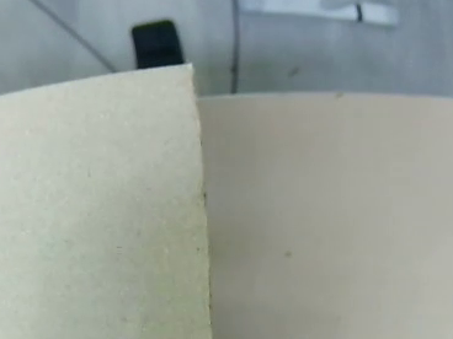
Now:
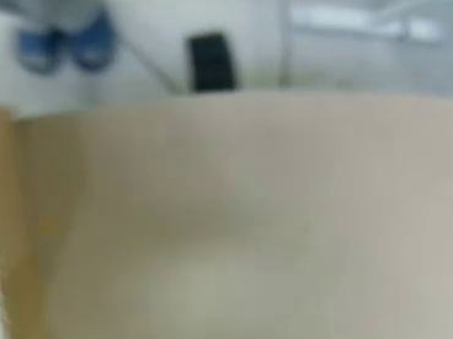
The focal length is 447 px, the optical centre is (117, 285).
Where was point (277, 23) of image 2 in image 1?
[228, 8]
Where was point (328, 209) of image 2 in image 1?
[315, 232]
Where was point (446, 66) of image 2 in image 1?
[403, 51]
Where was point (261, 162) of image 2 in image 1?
[239, 180]
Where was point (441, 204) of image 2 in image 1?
[437, 220]
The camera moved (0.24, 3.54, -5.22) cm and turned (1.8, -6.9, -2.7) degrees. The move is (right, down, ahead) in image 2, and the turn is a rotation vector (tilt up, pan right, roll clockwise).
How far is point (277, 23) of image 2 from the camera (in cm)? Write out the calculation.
Match in image 1: (228, 8)
Lens distortion: too large to triangulate
Depth ≈ 97.9 cm
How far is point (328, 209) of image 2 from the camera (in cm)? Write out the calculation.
Match in image 1: (315, 232)
Lens distortion: too large to triangulate
Depth ≈ 29.0 cm
